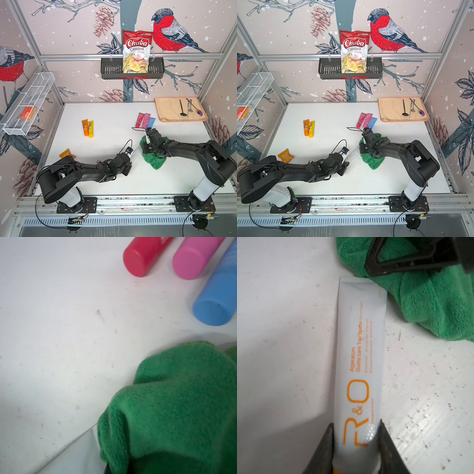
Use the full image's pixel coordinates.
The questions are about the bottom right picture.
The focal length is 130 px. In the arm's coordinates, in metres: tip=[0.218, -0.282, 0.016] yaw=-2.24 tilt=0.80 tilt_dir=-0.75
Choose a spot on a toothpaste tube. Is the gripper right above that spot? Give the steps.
Toothpaste tube: at (360, 360)
Going straight down, the gripper lands at: (354, 428)
Error right in the picture ≈ 0.003 m
Error up in the picture ≈ 0.046 m
Picture right, in the arm's axes = (cos(yaw), sin(yaw)) = (cos(-2.24), sin(-2.24)) = (-0.620, -0.784)
Picture up, in the arm's axes = (-sin(yaw), cos(yaw)) = (0.784, -0.620)
Move = error right × picture right + error up × picture up = 0.003 × (-0.620, -0.784) + 0.046 × (0.784, -0.620) = (0.034, -0.031) m
Target = tip + move = (0.218, -0.282) + (0.034, -0.031) = (0.252, -0.313) m
Distance to move = √(0.034² + (-0.031)²) = 0.046 m
Lined up (within 0.02 m)? 0.046 ≥ 0.02, so no
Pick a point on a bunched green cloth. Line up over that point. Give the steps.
Bunched green cloth: at (452, 304)
Going straight down, the gripper lands at: (354, 428)
Error right in the picture ≈ 0.079 m
Error up in the picture ≈ 0.088 m
Picture right, in the arm's axes = (cos(yaw), sin(yaw)) = (cos(-2.24), sin(-2.24)) = (-0.620, -0.784)
Picture up, in the arm's axes = (-sin(yaw), cos(yaw)) = (0.784, -0.620)
Move = error right × picture right + error up × picture up = 0.079 × (-0.620, -0.784) + 0.088 × (0.784, -0.620) = (0.020, -0.116) m
Target = tip + move = (0.218, -0.282) + (0.020, -0.116) = (0.238, -0.398) m
Distance to move = √(0.020² + (-0.116)²) = 0.118 m
Lined up before moving (within 0.02 m)? 0.118 ≥ 0.02, so no
